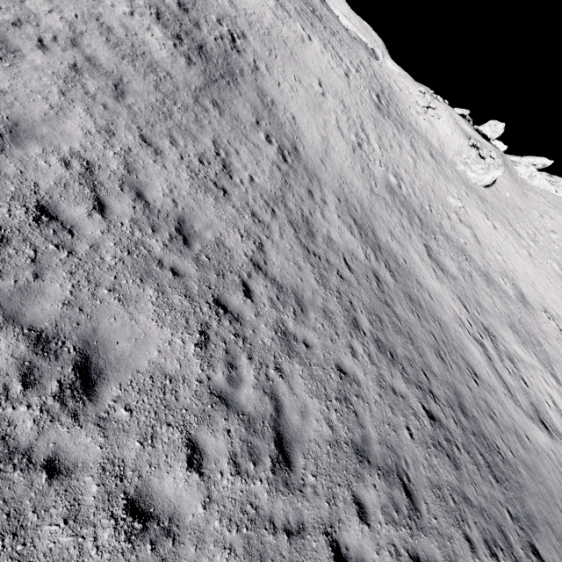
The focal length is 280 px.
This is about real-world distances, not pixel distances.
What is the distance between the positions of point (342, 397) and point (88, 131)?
10080 millimetres

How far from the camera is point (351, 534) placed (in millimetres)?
5910

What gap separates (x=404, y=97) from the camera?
3525 centimetres

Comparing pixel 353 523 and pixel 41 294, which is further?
pixel 353 523

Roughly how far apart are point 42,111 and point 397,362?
514 inches

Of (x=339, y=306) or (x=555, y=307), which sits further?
(x=555, y=307)

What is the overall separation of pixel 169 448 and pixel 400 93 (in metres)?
43.8

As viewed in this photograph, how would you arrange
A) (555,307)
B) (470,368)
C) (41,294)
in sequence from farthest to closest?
(555,307)
(470,368)
(41,294)

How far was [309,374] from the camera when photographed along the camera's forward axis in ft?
25.1

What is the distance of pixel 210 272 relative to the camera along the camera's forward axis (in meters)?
7.52

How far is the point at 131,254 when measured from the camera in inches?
254

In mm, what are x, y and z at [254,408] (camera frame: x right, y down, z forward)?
(-588, 2806, 6172)

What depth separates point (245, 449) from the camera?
5602mm

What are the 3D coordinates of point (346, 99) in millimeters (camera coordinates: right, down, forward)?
(5642, -15639, 24234)

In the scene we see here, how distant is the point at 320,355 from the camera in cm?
827

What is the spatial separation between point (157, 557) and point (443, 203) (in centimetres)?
3015

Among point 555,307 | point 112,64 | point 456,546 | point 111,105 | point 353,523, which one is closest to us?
point 353,523

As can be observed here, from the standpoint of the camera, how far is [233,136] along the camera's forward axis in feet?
38.8

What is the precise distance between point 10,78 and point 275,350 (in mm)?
9540

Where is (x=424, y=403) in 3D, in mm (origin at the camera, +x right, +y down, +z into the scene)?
(5101, 4353, 9984)

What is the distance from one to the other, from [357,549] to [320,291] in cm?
669

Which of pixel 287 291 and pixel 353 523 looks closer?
pixel 353 523

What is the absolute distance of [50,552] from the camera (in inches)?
140
